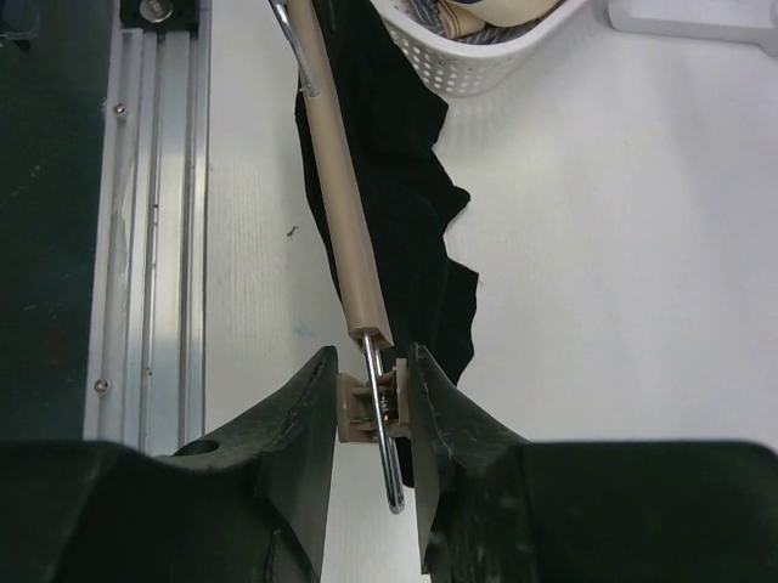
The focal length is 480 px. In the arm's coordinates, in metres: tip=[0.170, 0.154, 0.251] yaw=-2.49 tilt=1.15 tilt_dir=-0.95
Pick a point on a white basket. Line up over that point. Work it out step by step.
White basket: at (452, 67)
Where the gripper would land: (374, 357)
Gap right in the image ≈ 0.067 m
Gap up in the image ≈ 0.257 m
Image right, in the arm's axes = (cos(yaw), sin(yaw)) = (cos(-2.49), sin(-2.49)) = (-0.795, -0.606)
Image up, in the arm's axes = (-sin(yaw), cos(yaw)) = (0.606, -0.795)
Move = gap right * image right + gap up * image up = 0.067 * (-0.795, -0.606) + 0.257 * (0.606, -0.795) = (0.102, -0.245) m
New position = tip + move = (0.170, 0.154) + (0.102, -0.245) = (0.272, -0.091) m
Length of the move = sqrt(0.102^2 + (-0.245)^2) = 0.265 m
Lined up before moving (within 0.02 m)? 0.265 >= 0.02, so no
